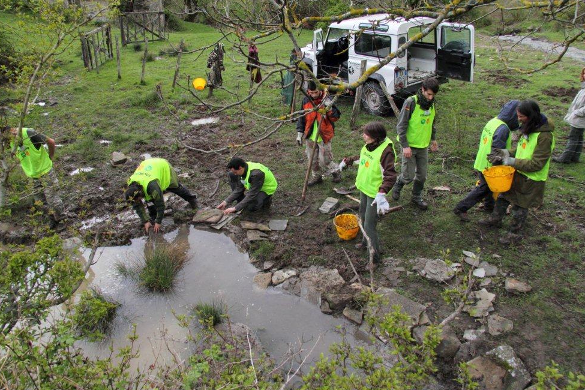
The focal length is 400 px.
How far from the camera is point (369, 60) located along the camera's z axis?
8.56m

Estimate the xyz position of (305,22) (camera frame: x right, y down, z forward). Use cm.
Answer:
(12, -159, 362)

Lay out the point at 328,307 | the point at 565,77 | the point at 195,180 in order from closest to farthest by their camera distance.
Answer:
the point at 328,307
the point at 195,180
the point at 565,77

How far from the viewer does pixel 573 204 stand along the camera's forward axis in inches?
215

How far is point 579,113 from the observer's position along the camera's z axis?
19.8 ft

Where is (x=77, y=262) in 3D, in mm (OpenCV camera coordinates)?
(-1769, 556, 3251)

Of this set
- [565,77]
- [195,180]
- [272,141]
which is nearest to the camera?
[195,180]

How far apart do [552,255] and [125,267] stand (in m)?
5.18

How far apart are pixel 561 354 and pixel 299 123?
4298 mm

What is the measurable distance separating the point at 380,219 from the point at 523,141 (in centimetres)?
197

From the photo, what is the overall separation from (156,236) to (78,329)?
2674 mm

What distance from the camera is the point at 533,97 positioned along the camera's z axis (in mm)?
9029

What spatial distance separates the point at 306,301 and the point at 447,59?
657cm

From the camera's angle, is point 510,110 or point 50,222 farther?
point 50,222

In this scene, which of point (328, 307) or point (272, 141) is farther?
point (272, 141)

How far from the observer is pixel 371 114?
8.91 m

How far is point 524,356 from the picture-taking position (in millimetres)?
3506

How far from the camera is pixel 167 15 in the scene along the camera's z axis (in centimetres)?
2041

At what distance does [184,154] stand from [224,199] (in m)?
1.99

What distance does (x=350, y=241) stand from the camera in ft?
16.9

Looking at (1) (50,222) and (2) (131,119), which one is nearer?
(1) (50,222)

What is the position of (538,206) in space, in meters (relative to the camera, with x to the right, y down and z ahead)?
(2.84, 0.13, 4.58)

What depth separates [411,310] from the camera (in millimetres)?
3991
